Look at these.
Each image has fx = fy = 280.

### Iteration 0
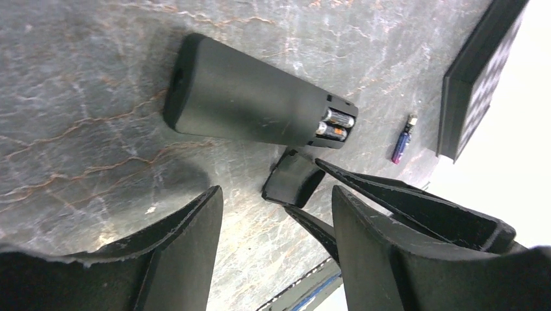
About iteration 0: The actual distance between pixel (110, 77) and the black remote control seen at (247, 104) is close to 2.1 inches.
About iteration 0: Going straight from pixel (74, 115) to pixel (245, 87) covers 2.4 inches.

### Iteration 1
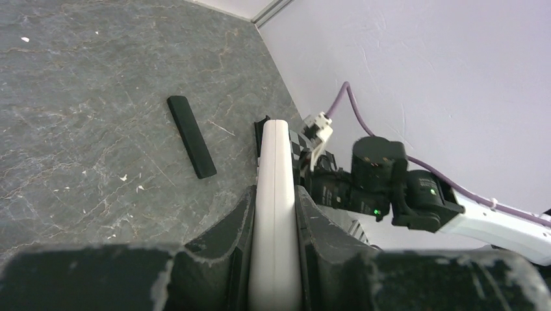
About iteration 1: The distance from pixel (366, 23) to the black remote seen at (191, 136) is 23.5 inches.
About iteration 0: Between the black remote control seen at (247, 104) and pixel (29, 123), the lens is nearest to pixel (29, 123).
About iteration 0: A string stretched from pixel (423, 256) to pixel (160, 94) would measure 4.0 inches.
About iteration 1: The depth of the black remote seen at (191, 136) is 18.8 inches.
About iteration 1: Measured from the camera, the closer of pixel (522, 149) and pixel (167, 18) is pixel (167, 18).
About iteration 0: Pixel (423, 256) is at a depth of 2.2 inches.
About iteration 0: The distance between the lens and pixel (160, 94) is 4.2 inches.
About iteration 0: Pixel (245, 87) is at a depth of 4.7 inches.
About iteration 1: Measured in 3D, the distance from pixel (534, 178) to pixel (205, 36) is 33.6 inches.
